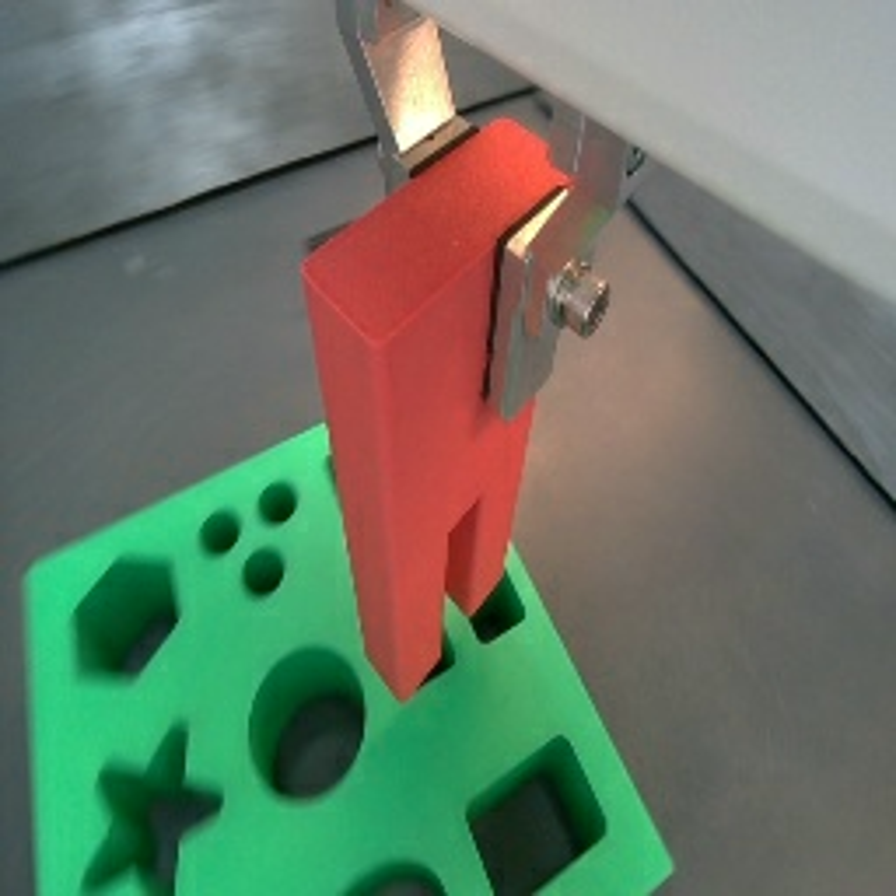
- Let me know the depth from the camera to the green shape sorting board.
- 243 mm
